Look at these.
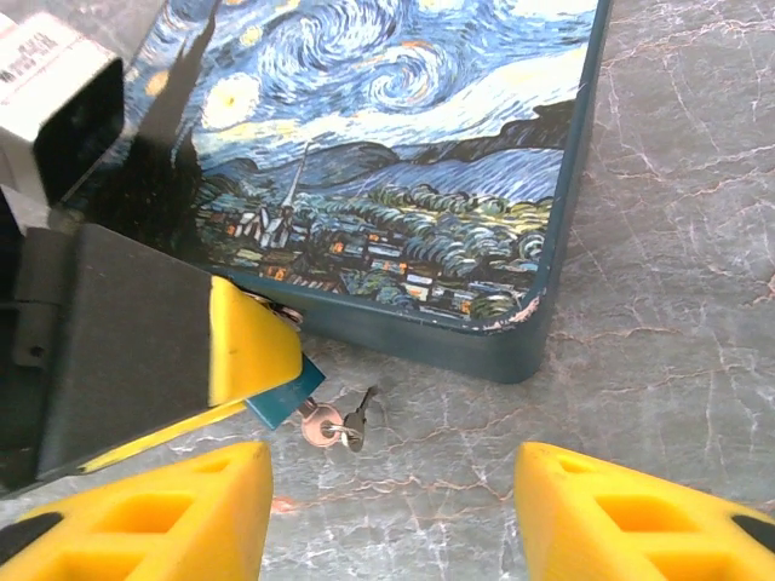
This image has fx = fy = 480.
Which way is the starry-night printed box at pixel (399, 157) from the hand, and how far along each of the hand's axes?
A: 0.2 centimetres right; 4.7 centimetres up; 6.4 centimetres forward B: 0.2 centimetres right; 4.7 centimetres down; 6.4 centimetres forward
A
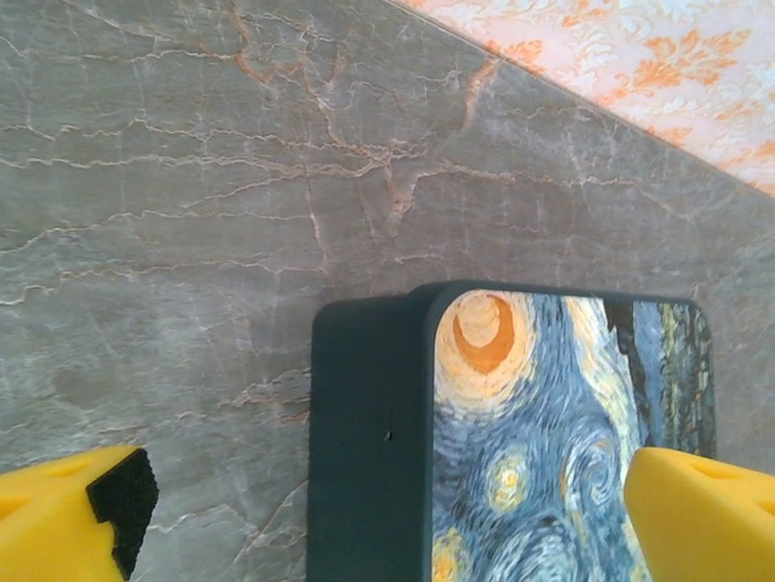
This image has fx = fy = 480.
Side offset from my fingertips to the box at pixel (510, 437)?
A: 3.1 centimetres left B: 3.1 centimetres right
B
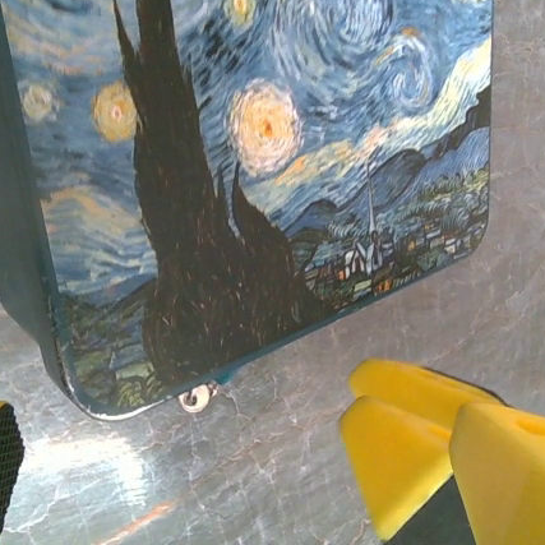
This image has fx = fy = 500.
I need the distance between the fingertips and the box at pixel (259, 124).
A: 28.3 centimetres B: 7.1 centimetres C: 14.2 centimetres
B
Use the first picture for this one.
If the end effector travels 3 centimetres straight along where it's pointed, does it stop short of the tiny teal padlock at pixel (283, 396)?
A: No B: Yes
B
